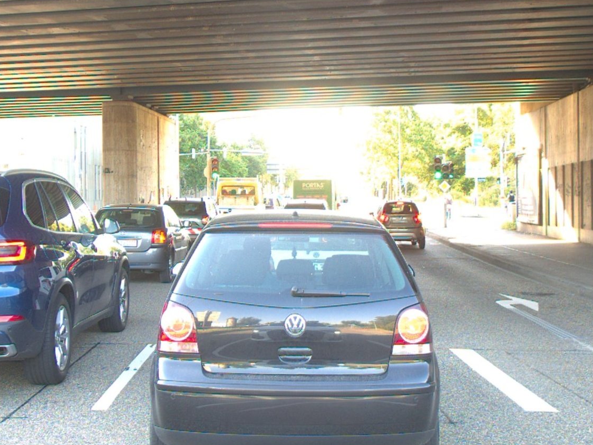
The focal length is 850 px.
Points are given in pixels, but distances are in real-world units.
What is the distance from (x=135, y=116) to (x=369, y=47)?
469 inches

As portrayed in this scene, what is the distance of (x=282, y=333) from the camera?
14.2 feet

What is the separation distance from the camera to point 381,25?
59.7 feet

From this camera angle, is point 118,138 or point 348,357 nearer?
point 348,357

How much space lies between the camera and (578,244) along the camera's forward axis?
25.4 m

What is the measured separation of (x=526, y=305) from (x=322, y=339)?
9397mm

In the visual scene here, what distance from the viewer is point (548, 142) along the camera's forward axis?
102 ft

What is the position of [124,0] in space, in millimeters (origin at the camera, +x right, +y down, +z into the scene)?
(-3206, -3928, 15643)

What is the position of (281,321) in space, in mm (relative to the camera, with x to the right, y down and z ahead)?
(-76, 482, 4381)

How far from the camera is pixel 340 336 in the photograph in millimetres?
4376

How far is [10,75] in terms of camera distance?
25.2m

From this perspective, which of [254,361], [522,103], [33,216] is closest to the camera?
[254,361]

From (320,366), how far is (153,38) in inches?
644

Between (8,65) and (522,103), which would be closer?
(8,65)

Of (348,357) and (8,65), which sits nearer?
(348,357)

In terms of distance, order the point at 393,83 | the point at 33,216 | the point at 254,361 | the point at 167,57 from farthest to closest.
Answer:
the point at 393,83
the point at 167,57
the point at 33,216
the point at 254,361

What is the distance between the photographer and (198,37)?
64.7ft

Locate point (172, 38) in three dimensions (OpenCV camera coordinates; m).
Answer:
(-2.92, -4.13, 19.87)

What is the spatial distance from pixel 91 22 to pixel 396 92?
51.9 feet

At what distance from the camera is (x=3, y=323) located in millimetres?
6280

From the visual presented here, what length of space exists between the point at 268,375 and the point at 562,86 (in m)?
27.6

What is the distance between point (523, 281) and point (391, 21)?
582cm

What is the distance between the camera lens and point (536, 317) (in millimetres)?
11652
